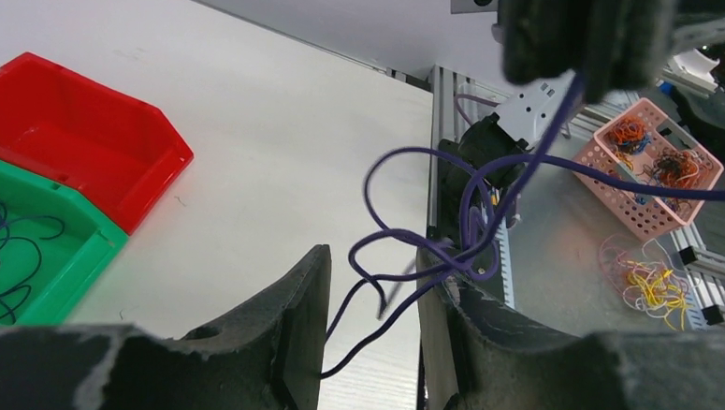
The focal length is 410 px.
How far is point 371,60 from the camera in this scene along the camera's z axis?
798 mm

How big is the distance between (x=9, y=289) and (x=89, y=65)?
0.31 m

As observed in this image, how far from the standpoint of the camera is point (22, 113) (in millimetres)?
433

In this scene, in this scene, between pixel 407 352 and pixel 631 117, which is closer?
pixel 407 352

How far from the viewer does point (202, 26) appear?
63.7 centimetres

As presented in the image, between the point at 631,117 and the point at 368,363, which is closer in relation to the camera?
the point at 368,363

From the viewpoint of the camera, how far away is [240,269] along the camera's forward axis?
448 mm

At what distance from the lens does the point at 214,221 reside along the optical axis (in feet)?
1.54

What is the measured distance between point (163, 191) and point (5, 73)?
0.577ft

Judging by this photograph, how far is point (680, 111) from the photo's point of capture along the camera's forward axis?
5.153 feet

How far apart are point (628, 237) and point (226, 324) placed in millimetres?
791

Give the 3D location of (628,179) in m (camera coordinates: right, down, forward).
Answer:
(0.449, -0.044, 0.660)

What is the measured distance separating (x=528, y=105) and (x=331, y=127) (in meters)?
0.28

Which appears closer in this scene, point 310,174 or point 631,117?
point 310,174

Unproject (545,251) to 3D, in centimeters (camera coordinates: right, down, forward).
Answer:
(28.3, 7.1, 61.2)

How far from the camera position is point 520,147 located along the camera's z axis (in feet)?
1.60

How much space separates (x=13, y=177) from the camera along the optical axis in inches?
13.71
